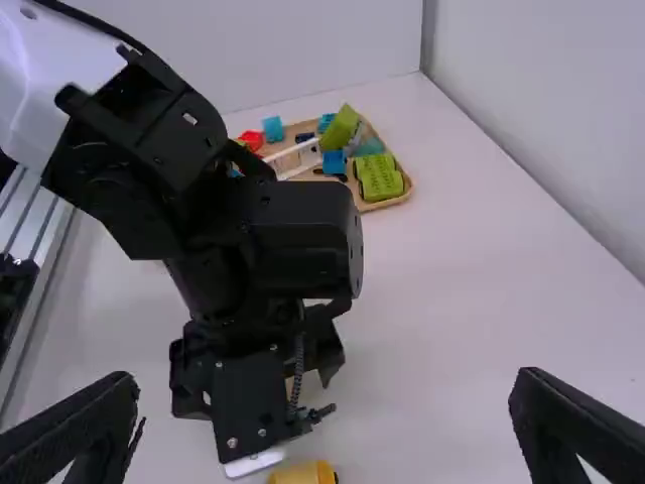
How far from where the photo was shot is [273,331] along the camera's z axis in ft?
0.934

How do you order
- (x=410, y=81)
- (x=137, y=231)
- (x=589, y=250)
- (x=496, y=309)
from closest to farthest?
(x=137, y=231) → (x=496, y=309) → (x=589, y=250) → (x=410, y=81)

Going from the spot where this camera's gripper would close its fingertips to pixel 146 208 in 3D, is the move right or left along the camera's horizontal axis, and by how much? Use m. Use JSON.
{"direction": "left", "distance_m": 0.086}

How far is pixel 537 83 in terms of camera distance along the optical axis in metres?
0.543

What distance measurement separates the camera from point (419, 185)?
1.898 ft

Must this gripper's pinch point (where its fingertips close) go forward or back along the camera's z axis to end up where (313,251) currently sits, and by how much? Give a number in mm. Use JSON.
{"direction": "forward", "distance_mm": 121}

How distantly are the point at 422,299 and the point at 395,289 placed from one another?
0.033 metres

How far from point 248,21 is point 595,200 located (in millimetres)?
630

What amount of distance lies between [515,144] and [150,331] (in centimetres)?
59.0

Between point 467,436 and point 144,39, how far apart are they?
0.774 meters

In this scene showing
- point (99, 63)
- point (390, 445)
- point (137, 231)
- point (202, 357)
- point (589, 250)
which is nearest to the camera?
point (99, 63)

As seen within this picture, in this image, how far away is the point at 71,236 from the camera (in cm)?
57.4

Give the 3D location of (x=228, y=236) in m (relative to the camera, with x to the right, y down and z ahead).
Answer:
(-0.051, -0.006, 0.211)

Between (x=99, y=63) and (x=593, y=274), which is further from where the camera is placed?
(x=593, y=274)

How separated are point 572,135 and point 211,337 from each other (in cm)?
50.5

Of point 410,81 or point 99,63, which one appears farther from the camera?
point 410,81

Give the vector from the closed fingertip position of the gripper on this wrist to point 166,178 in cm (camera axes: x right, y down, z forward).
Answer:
(-7.4, -6.6, 8.8)

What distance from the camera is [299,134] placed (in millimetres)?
649

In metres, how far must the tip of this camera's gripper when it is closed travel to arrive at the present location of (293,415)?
0.175

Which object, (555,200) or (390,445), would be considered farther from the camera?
(555,200)

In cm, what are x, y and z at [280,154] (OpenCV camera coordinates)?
(-6.5, -13.9, 59.6)

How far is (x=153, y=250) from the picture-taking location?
0.211 meters

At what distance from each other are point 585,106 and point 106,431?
1.886 feet

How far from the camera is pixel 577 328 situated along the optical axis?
39.5 cm

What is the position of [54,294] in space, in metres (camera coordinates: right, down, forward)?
(-0.346, 0.062, 0.503)

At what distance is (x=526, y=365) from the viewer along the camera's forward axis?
1.263 ft

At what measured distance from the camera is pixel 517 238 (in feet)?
1.600
